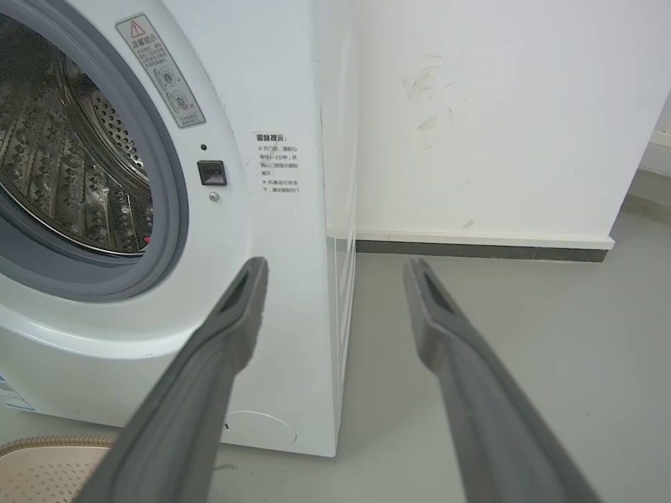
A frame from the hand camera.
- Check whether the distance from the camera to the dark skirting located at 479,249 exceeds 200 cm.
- No.
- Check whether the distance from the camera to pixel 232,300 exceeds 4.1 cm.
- Yes.
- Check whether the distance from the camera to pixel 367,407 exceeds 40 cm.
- Yes.
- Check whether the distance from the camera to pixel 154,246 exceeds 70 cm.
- No.
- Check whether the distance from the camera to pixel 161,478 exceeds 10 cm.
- No.
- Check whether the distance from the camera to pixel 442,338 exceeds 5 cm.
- Yes.
